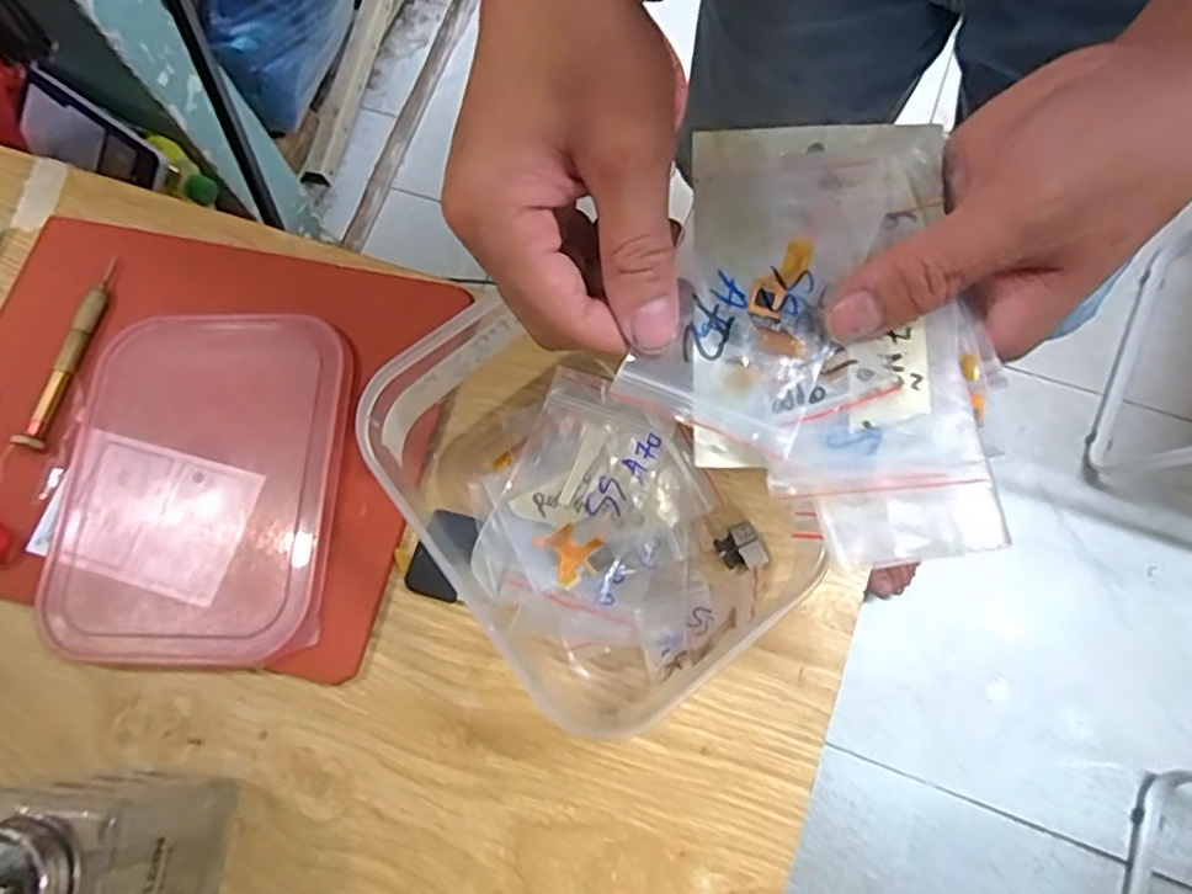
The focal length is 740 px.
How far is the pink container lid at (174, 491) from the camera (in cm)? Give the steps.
Opposite edges: (196, 315), (196, 666)
Physical size across the line of sight: about 16.9 cm
Apparent size = 666 - 315 = 351 px
Distance from the camera = focal length * physical size / apparent size = 740 * 16.9 / 351 = 35.6 cm
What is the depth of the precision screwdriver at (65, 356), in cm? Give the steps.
Opposite edges: (115, 261), (20, 446)
Physical size across the line of sight: about 10.6 cm
Apparent size = sqrt((115 - 20)^2 + (446 - 261)^2) = 208 px
Distance from the camera = focal length * physical size / apparent size = 740 * 10.6 / 208 = 37.7 cm
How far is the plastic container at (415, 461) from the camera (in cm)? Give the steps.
Opposite edges: (432, 331), (716, 674)
Physical size across the line of sight: about 18.9 cm
Apparent size = sqrt((716 - 432)^2 + (674 - 331)^2) = 445 px
Distance from the camera = focal length * physical size / apparent size = 740 * 18.9 / 445 = 31.4 cm
